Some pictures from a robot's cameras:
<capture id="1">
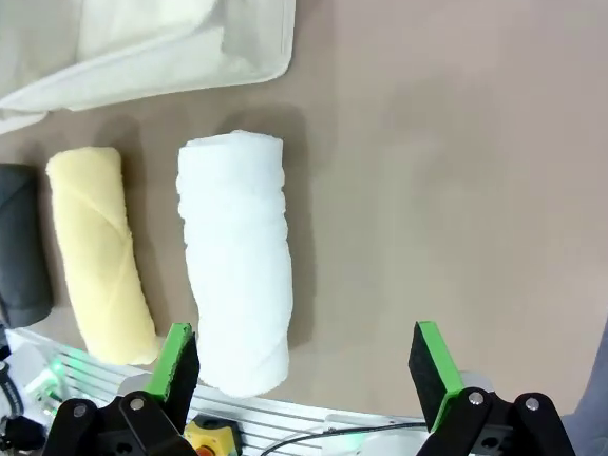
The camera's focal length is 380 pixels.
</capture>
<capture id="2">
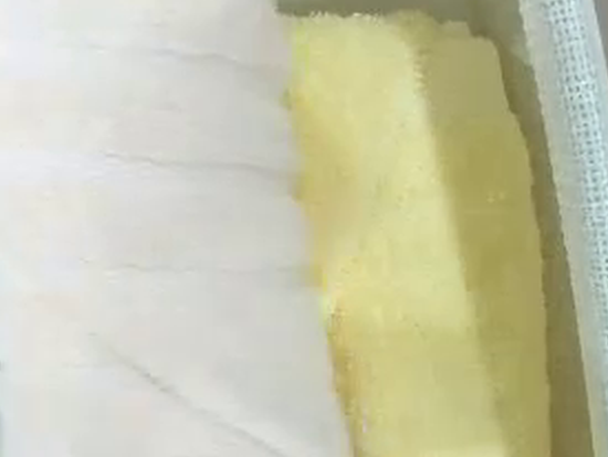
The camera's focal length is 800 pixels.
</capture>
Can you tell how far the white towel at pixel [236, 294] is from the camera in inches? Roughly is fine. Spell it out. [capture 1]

eleven inches

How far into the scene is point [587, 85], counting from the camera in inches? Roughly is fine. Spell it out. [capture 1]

nine inches

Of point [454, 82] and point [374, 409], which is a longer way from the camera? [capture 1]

point [374, 409]

